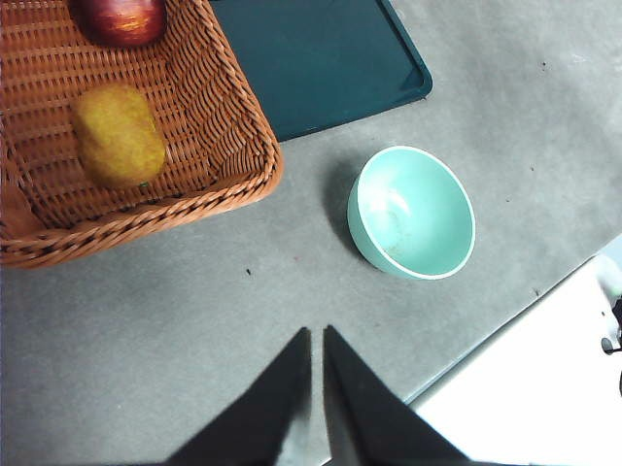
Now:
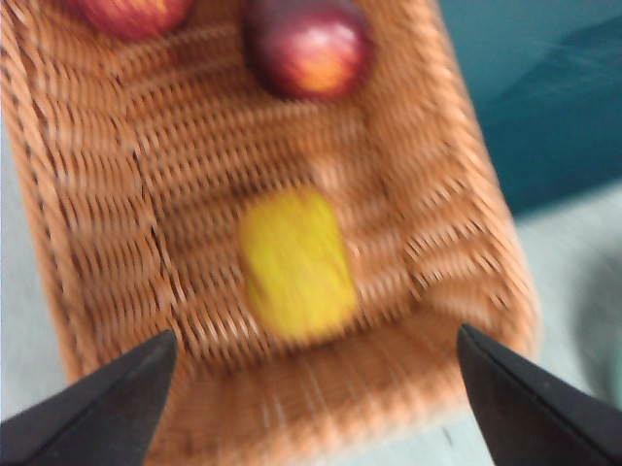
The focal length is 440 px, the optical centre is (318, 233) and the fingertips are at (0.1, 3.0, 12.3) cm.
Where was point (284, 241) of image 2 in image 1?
[109, 107]
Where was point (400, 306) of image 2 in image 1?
[203, 183]
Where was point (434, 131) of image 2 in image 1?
[208, 58]
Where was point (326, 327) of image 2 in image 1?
[146, 174]
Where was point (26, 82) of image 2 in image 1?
out of view
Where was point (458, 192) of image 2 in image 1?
[227, 93]
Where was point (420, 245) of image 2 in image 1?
[210, 139]
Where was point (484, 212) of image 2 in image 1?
[243, 99]
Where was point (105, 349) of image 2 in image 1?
out of view
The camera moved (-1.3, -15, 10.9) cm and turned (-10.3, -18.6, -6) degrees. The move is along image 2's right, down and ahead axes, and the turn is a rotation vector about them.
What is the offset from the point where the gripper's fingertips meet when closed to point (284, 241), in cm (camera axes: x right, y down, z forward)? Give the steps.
Same point in image 1: (109, 107)
Lens distortion: small
Corrected for the turn = (109, 107) rotated by (10.3, 18.6, 6) degrees = (275, 18)
Disparity in y = 18 - 241 = -223 px
Pixels from centre = 18 - 233 = -215 px
Depth = (focal length · move down - pixels from centre · move ahead) / disparity = (440 · (-15) - (-215) · 10.9) / (-223) = (-6600 - (-2343.5)) / (-223) = -4256.5 / (-223) = 19.1 cm
Right of the camera = (x - centre x) · depth / focal length = (284 - 318) · 19.1 / 440 = -1.5 cm
Down from the camera = (y - centre y) · depth / focal length = (241 - 233) · 19.1 / 440 = 0.3 cm
Offset = (right, down, depth) - fingertips = (-1.5, 0.3, 19.1) - (0.1, 3.0, 12.3) = (-1.6, -2.7, 6.8) cm
Between the fingers? no
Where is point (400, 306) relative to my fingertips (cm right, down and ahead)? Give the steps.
Same point in image 1: (203, 183)
Lens distortion: small
Corrected for the turn = (203, 183) rotated by (10.3, 18.6, 6) degrees = (357, 98)
Disparity in y = 98 - 306 = -208 px
Pixels from centre = 98 - 233 = -135 px
Depth = (focal length · move down - pixels from centre · move ahead) / disparity = (440 · (-15) - (-135) · 10.9) / (-208) = (-6600 - (-1471.5)) / (-208) = -5128.5 / (-208) = 24.7 cm
Right of the camera = (x - centre x) · depth / focal length = (400 - 318) · 24.7 / 440 = 4.6 cm
Down from the camera = (y - centre y) · depth / focal length = (306 - 233) · 24.7 / 440 = 4.1 cm
Offset = (right, down, depth) - fingertips = (4.6, 4.1, 24.7) - (0.1, 3.0, 12.3) = (4.5, 1.1, 12.4) cm
Between the fingers? no
